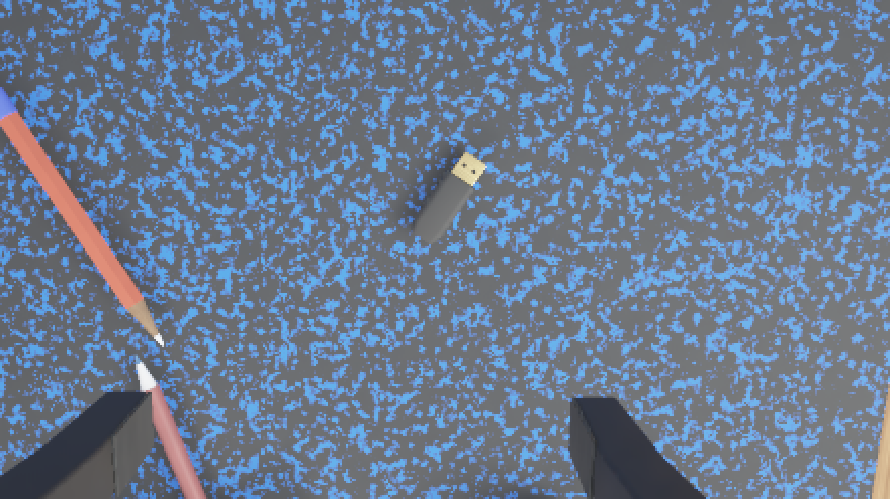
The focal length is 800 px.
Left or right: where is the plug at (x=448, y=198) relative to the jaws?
Right
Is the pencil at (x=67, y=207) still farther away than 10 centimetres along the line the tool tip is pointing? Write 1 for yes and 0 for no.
1
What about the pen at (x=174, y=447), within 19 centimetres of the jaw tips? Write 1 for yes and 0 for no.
0
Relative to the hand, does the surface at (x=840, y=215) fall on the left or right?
Right
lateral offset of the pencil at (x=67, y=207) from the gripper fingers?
Left 15.5 centimetres
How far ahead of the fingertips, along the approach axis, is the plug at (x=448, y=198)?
22.6 centimetres
